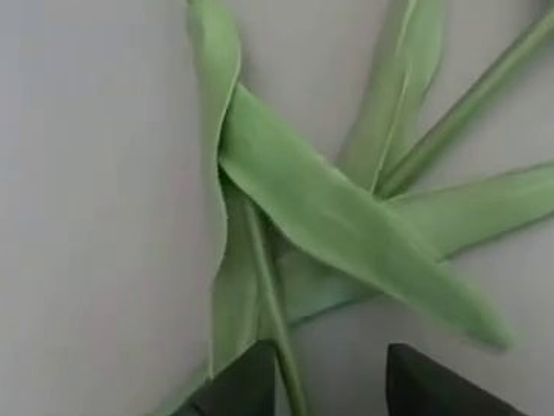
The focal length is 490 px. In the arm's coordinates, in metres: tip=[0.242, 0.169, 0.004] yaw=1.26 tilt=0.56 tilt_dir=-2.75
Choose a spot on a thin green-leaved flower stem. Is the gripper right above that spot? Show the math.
Thin green-leaved flower stem: pixel (289, 363)
Where the gripper would land: (336, 359)
Error right in the image ≈ -0.010 m
Error up in the image ≈ -0.001 m
Image right, in the arm's axes = (cos(yaw), sin(yaw)) = (cos(1.26), sin(1.26)) = (0.306, 0.952)
Image up, in the arm's axes = (-sin(yaw), cos(yaw)) = (-0.952, 0.306)
Move = error right * image right + error up * image up = -0.010 * (0.306, 0.952) + (-0.001) * (-0.952, 0.306) = (-0.002, -0.010) m
Goal = tip + move = (0.242, 0.169) + (-0.002, -0.010) = (0.240, 0.159) m
Distance to move = sqrt((-0.002)^2 + (-0.010)^2) = 0.010 m
Lined up (within 0.02 m)? 0.010 < 0.02, so yes
